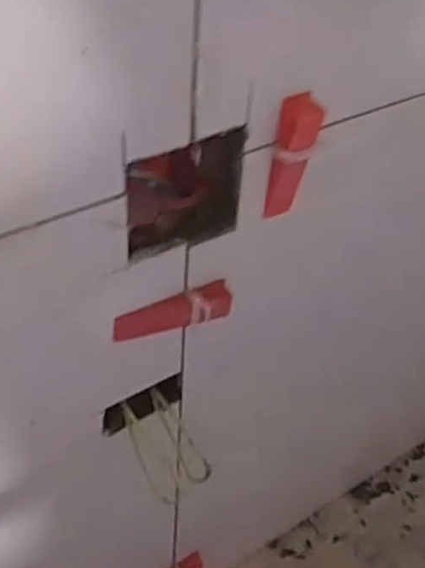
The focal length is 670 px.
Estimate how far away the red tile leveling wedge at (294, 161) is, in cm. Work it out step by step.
Edge pixels: (306, 91), (282, 215)
Actual span ≈ 7.0 cm
Apparent span = sqrt((306 - 282)^2 + (215 - 91)^2) = 126 px
Depth = focal length * actual span / apparent span = 670 * 7.0 / 126 = 37.2 cm
